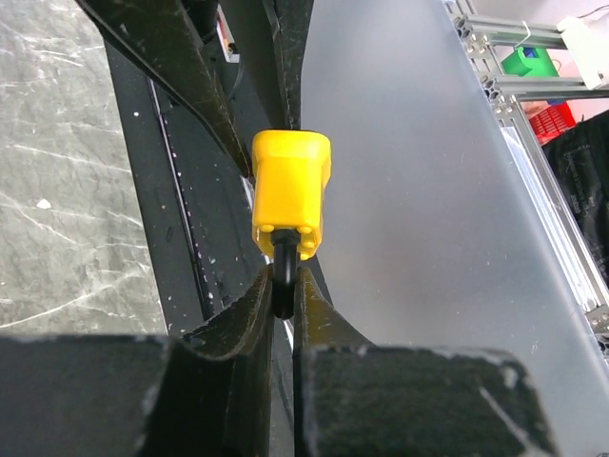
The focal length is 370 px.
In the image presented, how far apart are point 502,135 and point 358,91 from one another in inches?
10.35

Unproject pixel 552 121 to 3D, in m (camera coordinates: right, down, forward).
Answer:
(0.933, -0.410, 1.380)

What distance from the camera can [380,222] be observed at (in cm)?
43.3

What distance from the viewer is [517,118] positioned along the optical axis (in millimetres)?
612

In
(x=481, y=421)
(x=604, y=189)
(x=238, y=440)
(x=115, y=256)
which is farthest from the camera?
(x=604, y=189)

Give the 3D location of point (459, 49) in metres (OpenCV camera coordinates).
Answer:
(0.256, -0.298, 0.607)

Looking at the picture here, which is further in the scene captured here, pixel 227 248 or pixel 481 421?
pixel 227 248

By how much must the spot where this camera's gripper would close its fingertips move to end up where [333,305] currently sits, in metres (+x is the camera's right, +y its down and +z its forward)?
(0.036, 0.057, 0.228)

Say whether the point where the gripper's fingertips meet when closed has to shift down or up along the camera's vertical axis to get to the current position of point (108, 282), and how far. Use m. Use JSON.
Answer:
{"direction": "down", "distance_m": 0.025}

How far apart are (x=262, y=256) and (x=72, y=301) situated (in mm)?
164

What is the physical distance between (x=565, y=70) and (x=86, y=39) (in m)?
0.815

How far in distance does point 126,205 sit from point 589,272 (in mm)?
647

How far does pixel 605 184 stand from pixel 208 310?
785 mm

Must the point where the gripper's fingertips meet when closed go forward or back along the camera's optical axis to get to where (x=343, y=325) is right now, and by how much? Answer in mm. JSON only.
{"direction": "back", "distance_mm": 61}

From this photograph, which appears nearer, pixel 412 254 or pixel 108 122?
pixel 108 122

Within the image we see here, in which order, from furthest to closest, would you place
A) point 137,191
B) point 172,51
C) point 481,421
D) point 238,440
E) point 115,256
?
point 137,191, point 115,256, point 172,51, point 238,440, point 481,421

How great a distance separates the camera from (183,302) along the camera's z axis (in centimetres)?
33.0

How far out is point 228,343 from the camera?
0.246 ft

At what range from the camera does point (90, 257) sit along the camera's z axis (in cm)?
31.0

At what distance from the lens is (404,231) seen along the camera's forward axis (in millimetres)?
443

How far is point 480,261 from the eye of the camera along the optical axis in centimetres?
47.7

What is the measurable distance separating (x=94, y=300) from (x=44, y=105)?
7.25 inches

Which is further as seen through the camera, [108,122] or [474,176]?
[474,176]

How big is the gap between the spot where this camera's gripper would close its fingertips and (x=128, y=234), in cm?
23.2

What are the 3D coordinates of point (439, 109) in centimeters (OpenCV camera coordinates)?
(19.7, -17.5, 53.8)

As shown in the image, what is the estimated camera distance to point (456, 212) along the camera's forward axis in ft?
1.595

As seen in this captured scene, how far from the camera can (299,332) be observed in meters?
0.083
